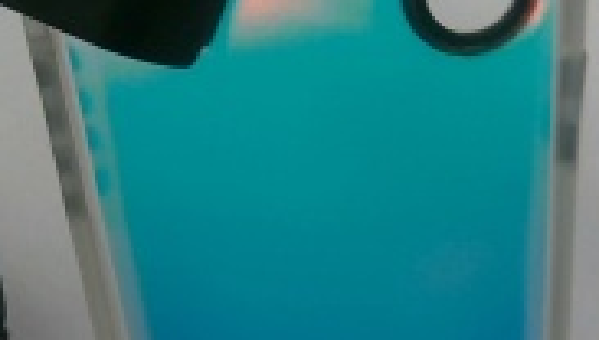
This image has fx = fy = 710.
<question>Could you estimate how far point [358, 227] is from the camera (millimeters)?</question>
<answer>86 millimeters, roughly.</answer>
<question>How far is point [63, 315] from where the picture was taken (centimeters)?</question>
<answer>Somewhere near 24.3 centimeters.</answer>
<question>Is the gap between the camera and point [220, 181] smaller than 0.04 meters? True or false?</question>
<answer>false</answer>
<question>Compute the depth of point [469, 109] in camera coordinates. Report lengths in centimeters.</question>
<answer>8.1 centimeters or so.</answer>
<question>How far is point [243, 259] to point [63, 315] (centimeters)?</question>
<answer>~17.6 centimeters</answer>
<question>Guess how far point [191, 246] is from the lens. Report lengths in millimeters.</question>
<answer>Close to 89 millimeters.</answer>
